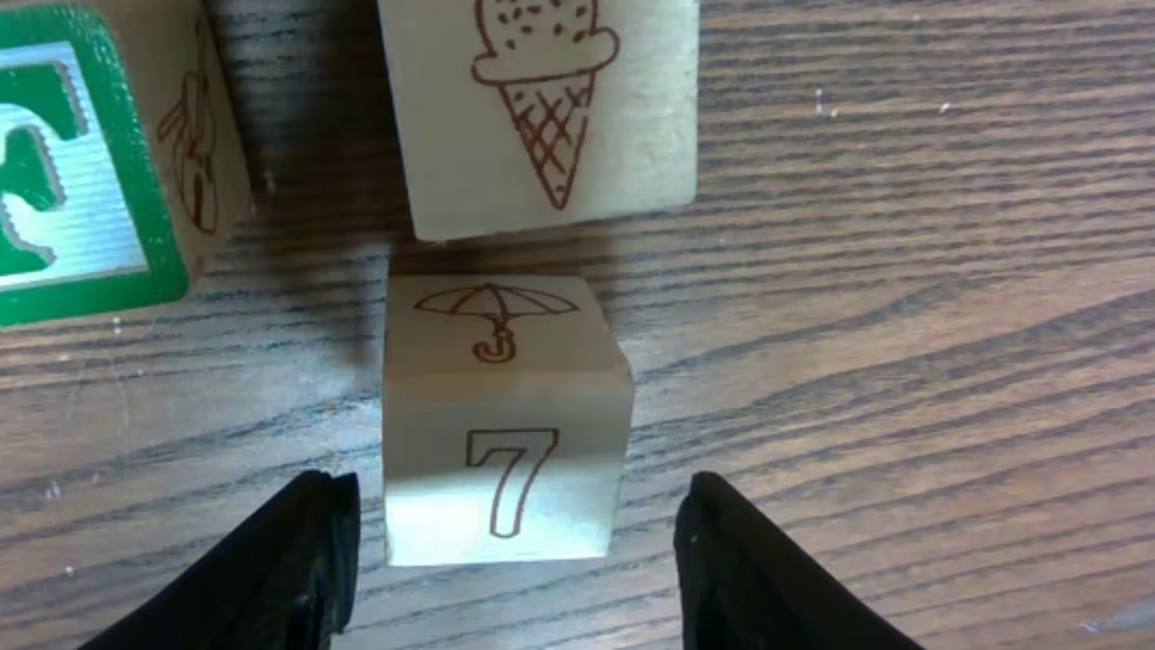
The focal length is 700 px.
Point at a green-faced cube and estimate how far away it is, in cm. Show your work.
Pixel: (20, 132)
Endpoints: (2, 10), (47, 318)
Apparent size = sqrt((47 - 2)**2 + (318 - 10)**2) = 311 px
Real size ~ 3.0 cm
Depth = focal length * real size / apparent size = 700 * 3.0 / 311 = 6.8 cm
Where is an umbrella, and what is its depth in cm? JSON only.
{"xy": [495, 303], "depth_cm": 10.1}
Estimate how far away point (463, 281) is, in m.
0.106
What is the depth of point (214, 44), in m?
0.091
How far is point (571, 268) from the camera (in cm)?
11.0
